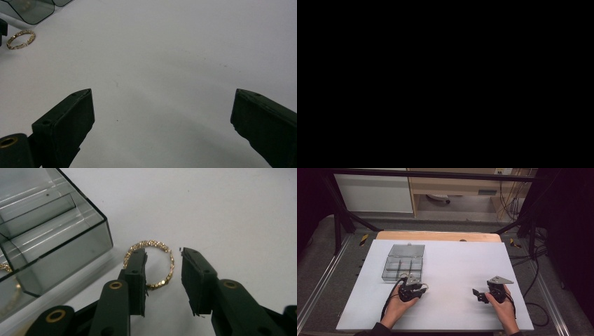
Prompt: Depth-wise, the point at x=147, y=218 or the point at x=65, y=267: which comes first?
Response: point at x=65, y=267

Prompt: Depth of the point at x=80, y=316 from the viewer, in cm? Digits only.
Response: 6

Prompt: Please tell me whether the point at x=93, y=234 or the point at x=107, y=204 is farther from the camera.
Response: point at x=107, y=204

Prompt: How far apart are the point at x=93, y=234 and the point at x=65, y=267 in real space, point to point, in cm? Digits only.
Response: 3

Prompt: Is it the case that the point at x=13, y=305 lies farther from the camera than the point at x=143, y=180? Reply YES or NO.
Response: NO.

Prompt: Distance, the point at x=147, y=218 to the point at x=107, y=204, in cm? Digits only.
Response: 5

